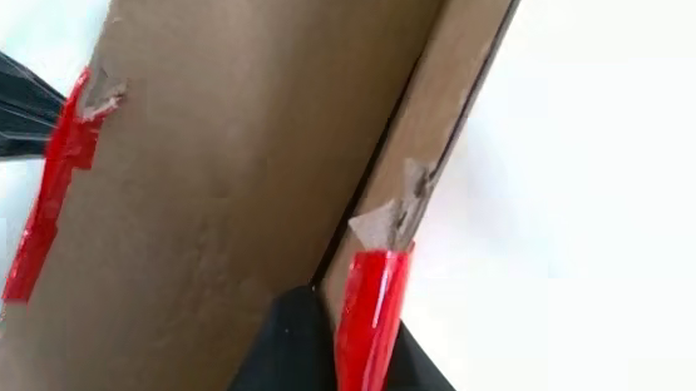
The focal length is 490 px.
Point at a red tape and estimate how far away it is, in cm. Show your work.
Location: (74, 138)
Opposite edges: (8, 301), (84, 118)
Span in the image = √((84 − 8)² + (301 − 118)²) = 198 px
Physical span ≈ 3.1 cm
Distance from the camera = focal length × physical span ÷ span in the image = 490 × 3.1 ÷ 198 = 7.7 cm
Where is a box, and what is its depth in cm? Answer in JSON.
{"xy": [291, 83], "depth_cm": 10.4}
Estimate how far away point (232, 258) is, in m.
0.103
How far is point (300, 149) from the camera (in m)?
0.108
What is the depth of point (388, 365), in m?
0.063
